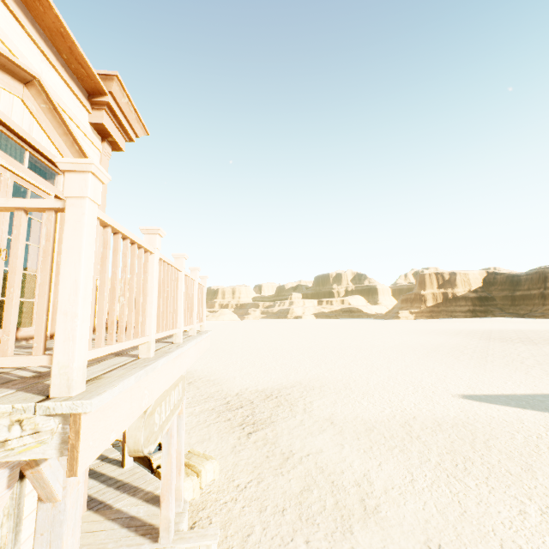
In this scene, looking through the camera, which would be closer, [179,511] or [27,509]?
[27,509]

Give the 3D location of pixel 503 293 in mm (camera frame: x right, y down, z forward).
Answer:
(66417, 5607, 79750)

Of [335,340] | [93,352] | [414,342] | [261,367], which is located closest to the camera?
[93,352]

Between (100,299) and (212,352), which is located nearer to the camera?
(100,299)

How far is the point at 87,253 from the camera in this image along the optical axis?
1.28 m

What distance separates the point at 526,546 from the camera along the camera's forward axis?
4.35 m

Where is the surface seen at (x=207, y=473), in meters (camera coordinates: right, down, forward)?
(-1.48, 4.38, 6.04)

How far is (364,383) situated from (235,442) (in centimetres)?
852

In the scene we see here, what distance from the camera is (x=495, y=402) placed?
10906mm

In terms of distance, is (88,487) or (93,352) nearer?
(93,352)

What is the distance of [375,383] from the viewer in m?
14.2

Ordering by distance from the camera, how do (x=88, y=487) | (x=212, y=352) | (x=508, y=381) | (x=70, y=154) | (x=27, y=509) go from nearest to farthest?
(x=27, y=509), (x=70, y=154), (x=88, y=487), (x=508, y=381), (x=212, y=352)

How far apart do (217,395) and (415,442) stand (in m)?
8.20

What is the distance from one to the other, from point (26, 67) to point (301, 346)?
2894cm

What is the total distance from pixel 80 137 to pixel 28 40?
132cm

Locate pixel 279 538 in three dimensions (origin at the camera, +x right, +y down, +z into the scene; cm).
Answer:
(8, 443, 461)

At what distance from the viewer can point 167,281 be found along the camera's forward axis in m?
2.78

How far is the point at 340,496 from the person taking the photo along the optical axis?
562 centimetres

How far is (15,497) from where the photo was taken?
3.30 m

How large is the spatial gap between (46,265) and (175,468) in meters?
4.37

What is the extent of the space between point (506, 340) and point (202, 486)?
121ft

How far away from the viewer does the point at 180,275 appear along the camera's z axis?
327 cm

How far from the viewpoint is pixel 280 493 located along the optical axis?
18.8 ft
